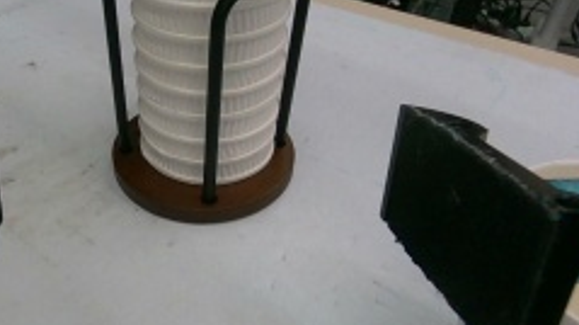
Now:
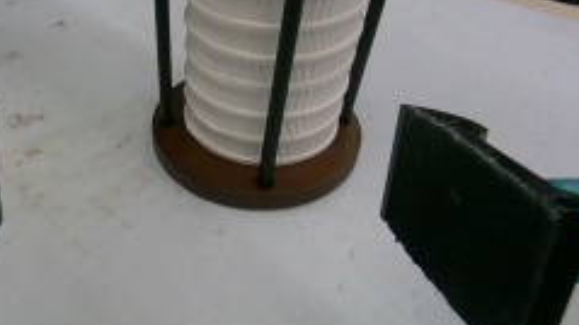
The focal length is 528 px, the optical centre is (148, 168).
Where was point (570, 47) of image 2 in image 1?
[480, 72]
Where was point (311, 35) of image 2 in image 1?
[238, 72]
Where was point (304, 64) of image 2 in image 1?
[235, 96]
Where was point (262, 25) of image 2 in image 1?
[196, 66]
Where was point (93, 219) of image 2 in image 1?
[60, 237]
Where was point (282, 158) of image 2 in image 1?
[222, 178]
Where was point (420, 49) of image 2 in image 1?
[351, 78]
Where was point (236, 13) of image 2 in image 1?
[173, 57]
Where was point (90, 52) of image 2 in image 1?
[59, 89]
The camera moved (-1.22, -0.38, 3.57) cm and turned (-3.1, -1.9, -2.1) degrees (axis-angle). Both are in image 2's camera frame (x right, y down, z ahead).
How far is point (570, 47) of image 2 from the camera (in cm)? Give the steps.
Same point in image 1: (480, 72)
Lens distortion: small
With the camera's turn undone = (480, 72) rotated by (3.1, 1.9, 2.1) degrees = (513, 53)
Parallax in x = 513 - 570 = -57 px
Pixels from centre = 513 - 148 = 365 px
Depth = (focal length × move right - pixels from centre × move ahead) / parallax = (528 × (-1.22) - 365 × 3.57) / (-57) = (-644.16 - 1303.05) / (-57) = -1947.21 / (-57) = 34.2 cm
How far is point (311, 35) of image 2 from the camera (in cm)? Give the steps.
Same point in image 1: (238, 72)
Lens distortion: small
With the camera's turn undone = (238, 72) rotated by (3.1, 1.9, 2.1) degrees = (261, 45)
Parallax in x = 261 - 311 = -50 px
Pixels from centre = 261 - 148 = 113 px
Depth = (focal length × move right - pixels from centre × move ahead) / parallax = (528 × (-1.22) - 113 × 3.57) / (-50) = (-644.16 - 403.41) / (-50) = -1047.57 / (-50) = 21.0 cm
